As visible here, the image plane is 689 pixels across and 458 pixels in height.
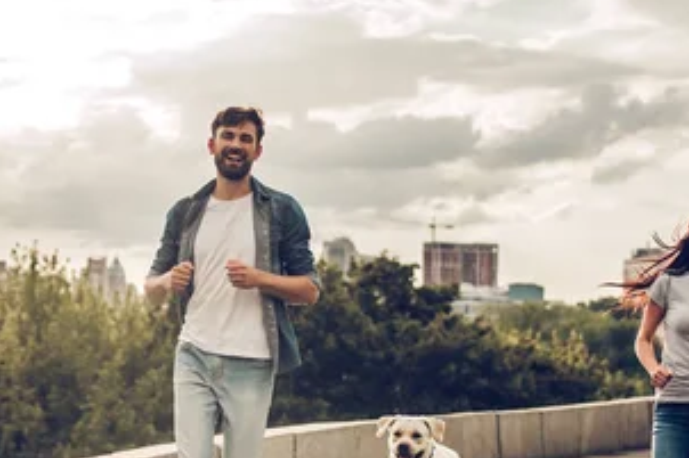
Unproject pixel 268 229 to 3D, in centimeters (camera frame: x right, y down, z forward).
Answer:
(-34, 0, 667)

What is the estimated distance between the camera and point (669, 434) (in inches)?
293

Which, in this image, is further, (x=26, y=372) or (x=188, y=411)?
(x=26, y=372)

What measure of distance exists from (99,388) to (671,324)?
60.5 m

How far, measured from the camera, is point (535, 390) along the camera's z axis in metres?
64.9

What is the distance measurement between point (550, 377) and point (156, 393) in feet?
57.4

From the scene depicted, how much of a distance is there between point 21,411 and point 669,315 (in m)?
59.8

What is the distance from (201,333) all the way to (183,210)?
587 mm

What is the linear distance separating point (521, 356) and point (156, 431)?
1620 centimetres

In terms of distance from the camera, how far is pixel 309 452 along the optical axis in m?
10.7

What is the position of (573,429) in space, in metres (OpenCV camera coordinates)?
(2.74, 2.40, 18.27)

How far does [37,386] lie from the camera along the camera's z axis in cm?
6758

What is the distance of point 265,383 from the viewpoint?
6.68 metres

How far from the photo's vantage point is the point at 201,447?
6583mm

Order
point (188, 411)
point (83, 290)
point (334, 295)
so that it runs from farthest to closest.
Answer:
point (83, 290), point (334, 295), point (188, 411)

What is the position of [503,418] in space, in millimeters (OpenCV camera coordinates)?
(1693, 2028, 16303)

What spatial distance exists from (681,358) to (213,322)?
2335mm

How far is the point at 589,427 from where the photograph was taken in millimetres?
18788

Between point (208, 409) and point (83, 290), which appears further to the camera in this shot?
point (83, 290)

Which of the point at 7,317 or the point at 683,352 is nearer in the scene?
the point at 683,352

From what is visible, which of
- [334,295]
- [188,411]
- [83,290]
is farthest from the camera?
[83,290]

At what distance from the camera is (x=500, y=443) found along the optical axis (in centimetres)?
1621

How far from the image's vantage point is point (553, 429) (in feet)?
58.1
